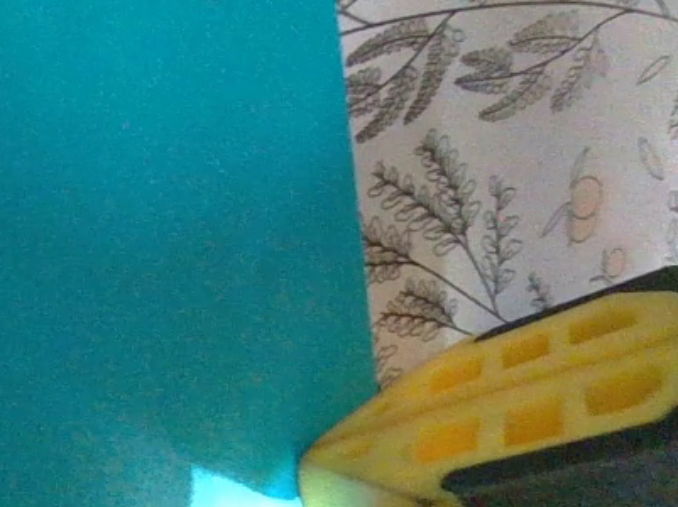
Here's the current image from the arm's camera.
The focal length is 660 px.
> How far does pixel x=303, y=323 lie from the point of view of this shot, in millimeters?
It's about 101 mm away.
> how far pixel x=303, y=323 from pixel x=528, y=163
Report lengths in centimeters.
5.3 cm or so.
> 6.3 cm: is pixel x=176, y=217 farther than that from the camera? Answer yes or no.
yes
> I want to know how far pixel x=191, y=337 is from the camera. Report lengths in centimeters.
Looks like 9.0 cm.
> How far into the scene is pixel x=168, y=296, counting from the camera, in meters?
The camera is 0.087 m from pixel x=168, y=296.
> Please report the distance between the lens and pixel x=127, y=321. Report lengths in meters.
It's roughly 0.084 m from the lens.
